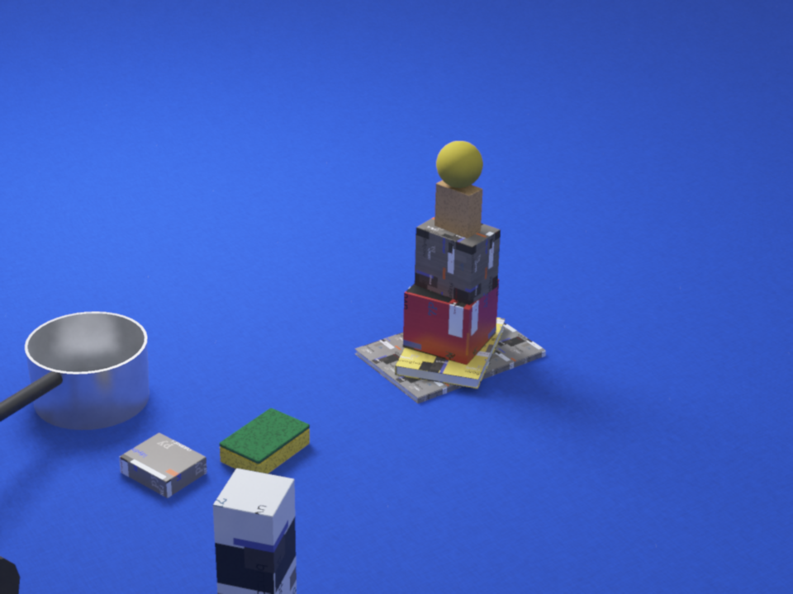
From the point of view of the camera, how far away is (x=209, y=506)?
1.946m

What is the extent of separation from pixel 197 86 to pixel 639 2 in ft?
4.015

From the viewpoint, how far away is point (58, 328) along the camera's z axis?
2.181 metres

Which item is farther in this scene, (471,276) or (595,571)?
(471,276)

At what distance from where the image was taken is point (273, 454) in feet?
6.583

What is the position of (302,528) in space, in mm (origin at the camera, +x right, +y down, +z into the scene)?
(-120, 296, 1910)

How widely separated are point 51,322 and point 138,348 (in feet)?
0.425

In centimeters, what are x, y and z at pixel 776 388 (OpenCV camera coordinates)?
(56.3, 13.7, 221.9)

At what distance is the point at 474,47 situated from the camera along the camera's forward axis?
3.492 metres

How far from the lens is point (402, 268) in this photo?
2.530 meters

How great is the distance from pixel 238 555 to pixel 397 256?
993 mm

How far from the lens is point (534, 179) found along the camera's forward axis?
2.854 m

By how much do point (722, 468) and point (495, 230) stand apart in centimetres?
46.6

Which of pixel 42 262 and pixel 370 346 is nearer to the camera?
pixel 370 346

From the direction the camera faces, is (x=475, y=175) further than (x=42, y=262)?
No

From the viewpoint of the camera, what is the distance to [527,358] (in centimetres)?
226.8

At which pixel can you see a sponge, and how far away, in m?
(264,442), 2.019 m

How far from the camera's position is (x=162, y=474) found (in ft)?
6.430
